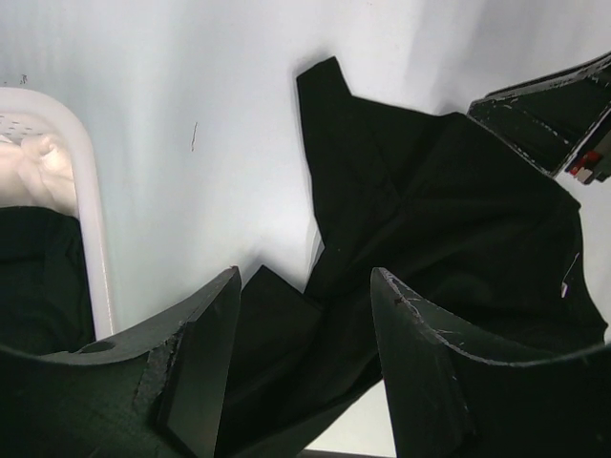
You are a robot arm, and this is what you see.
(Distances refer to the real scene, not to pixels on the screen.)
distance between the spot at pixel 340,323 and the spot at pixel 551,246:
25 centimeters
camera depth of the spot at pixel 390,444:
45 centimeters
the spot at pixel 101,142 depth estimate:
32 centimeters
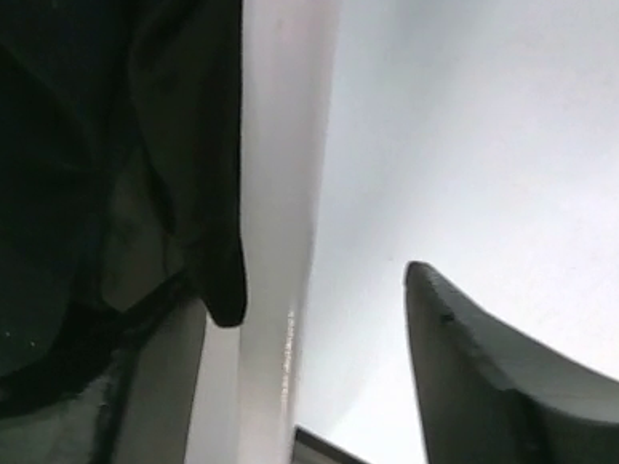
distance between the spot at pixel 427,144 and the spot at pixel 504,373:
13 centimeters
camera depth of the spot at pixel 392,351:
27 centimeters
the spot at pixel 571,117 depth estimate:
19 centimeters
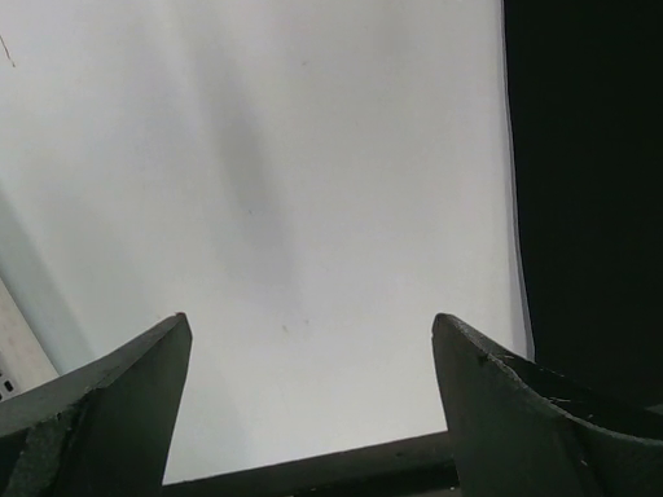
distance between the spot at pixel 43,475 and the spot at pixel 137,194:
27 centimeters
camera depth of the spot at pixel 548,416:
8 centimeters
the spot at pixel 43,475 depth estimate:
7 centimeters
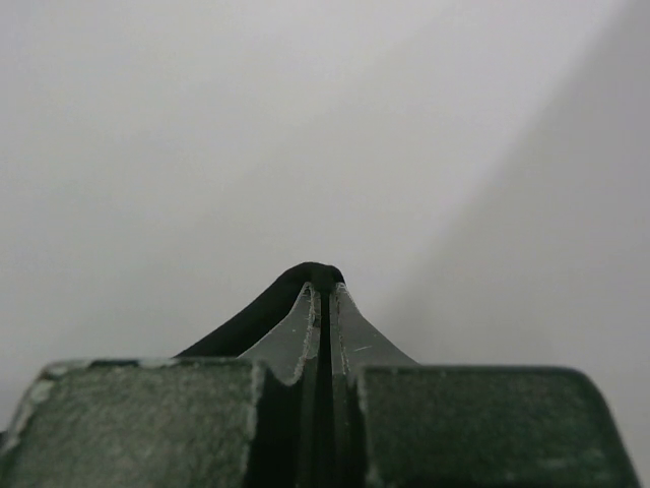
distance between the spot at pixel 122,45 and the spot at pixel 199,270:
22 centimeters
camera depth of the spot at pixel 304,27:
36 centimeters
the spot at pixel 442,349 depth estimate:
39 centimeters
